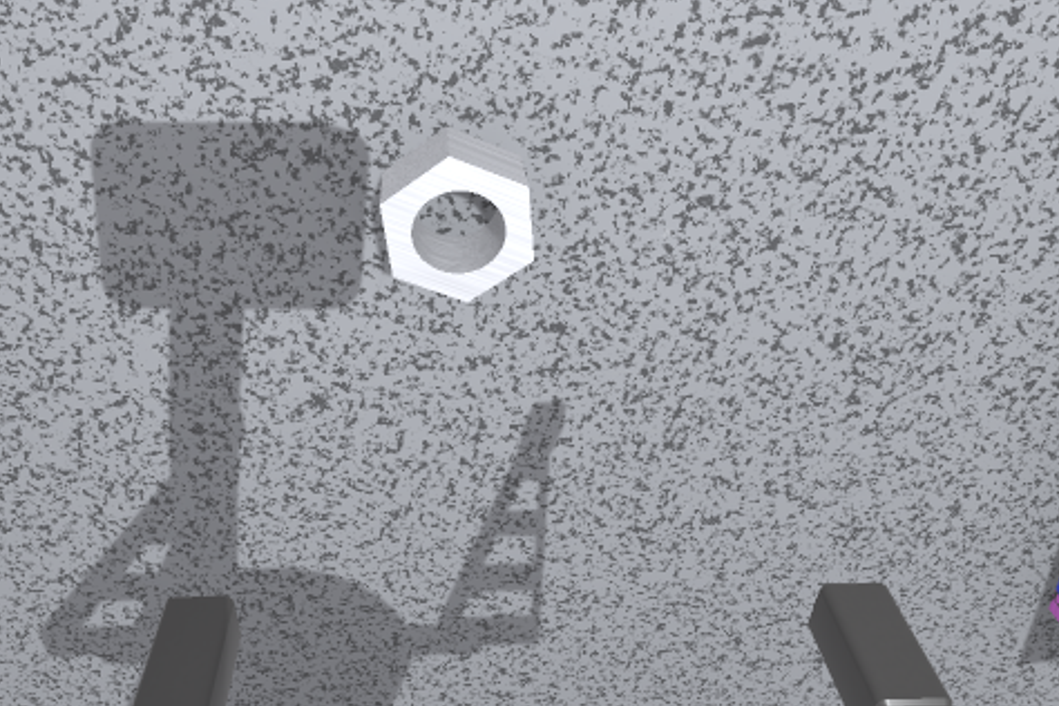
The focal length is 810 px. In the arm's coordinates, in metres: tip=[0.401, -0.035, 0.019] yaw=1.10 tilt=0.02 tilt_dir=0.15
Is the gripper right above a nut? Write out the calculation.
Nut: at (463, 253)
Going straight down, the gripper lands at: (474, 205)
Error right in the picture ≈ -0.003 m
Error up in the picture ≈ -0.008 m
Picture right, in the arm's axes = (cos(yaw), sin(yaw)) = (cos(1.10), sin(1.10)) = (0.454, 0.891)
Picture up, in the arm's axes = (-sin(yaw), cos(yaw)) = (-0.891, 0.454)
Move = error right * picture right + error up * picture up = -0.003 * (0.454, 0.891) + (-0.008) * (-0.891, 0.454) = (0.006, -0.006) m
New position = tip + move = (0.401, -0.035) + (0.006, -0.006) = (0.407, -0.041) m
Length of the move = sqrt(0.006^2 + (-0.006)^2) = 0.008 m
Lined up (within 0.02 m)? 0.008 < 0.02, so yes
